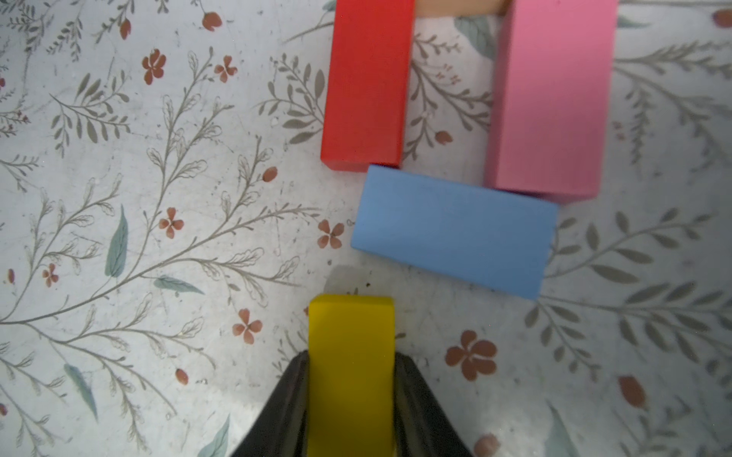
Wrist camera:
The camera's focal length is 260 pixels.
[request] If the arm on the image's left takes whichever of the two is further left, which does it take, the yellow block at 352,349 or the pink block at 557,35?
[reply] The yellow block
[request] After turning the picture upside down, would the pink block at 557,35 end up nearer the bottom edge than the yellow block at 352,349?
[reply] Yes
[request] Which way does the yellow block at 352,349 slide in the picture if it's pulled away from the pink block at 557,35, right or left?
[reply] Left
